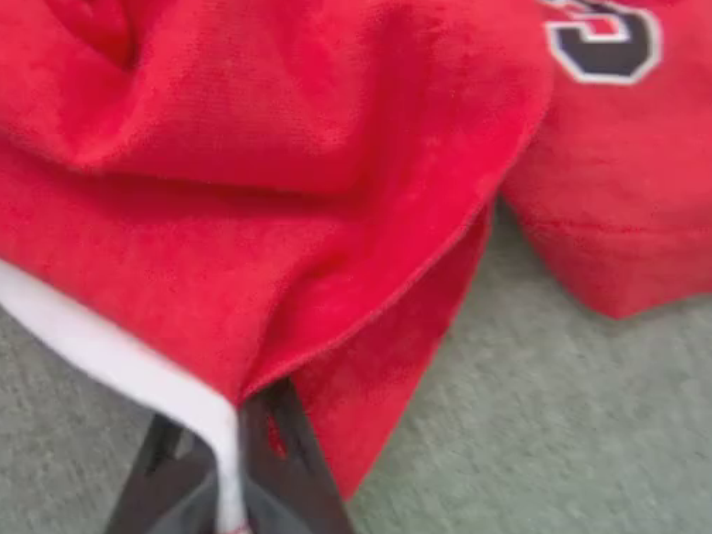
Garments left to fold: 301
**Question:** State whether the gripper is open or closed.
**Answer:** The gripper looks closed on the fabric.

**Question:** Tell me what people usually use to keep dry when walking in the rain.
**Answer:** People usually use an umbrella or a raincoat to keep dry in the rain.

**Question:** Does the point at (170, 88) or the point at (575, 445) sit farther from the camera?
**Answer:** the point at (575, 445)

**Question:** Find the real distance, not the image one, between the point at (297, 149) and the point at (575, 445).
**Answer:** 0.079 meters

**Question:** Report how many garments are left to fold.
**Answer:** There are 301 garments left to fold.

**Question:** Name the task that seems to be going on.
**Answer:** Handling or folding clothing

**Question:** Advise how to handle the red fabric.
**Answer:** Grip it firmly by an edge and move it slowly so it doesn't bunch up or slip.

**Question:** Give me the direct distance from the point at (226, 157) to the white hem seen at (65, 331).
**Answer:** 0.035 meters

